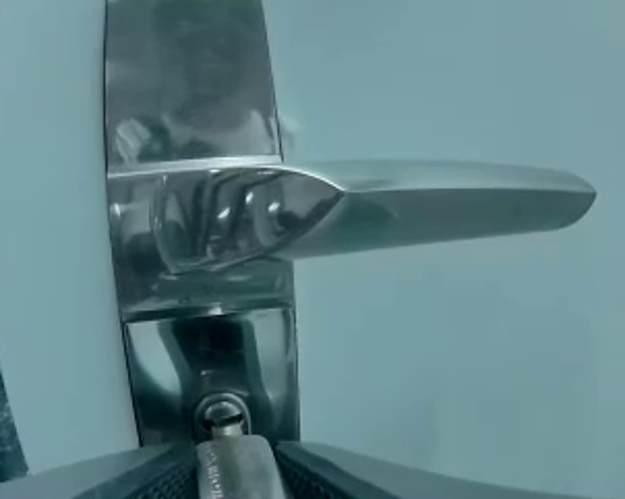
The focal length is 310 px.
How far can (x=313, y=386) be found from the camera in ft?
0.372

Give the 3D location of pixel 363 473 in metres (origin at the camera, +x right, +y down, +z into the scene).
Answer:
(0.016, 0.056, 0.069)

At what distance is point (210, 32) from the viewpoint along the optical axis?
3.80 inches

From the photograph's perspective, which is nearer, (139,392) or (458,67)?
(139,392)

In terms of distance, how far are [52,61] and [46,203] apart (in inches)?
2.12

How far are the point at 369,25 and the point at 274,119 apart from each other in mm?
72

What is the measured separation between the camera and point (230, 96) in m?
0.100

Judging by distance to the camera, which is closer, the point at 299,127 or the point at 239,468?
the point at 239,468

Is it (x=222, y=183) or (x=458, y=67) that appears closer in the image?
(x=222, y=183)

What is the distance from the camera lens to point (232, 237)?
10.3cm

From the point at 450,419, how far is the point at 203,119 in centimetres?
17.1

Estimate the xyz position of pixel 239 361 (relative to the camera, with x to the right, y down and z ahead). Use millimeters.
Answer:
(-24, 39, 101)

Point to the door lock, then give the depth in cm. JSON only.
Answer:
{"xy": [218, 411], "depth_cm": 9.4}

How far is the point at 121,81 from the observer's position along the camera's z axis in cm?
8.6

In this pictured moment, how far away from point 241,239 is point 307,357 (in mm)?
50

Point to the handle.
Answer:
(435, 206)

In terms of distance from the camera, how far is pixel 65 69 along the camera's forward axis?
0.080m

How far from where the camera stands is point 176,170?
3.83 inches

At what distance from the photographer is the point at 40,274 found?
75 millimetres
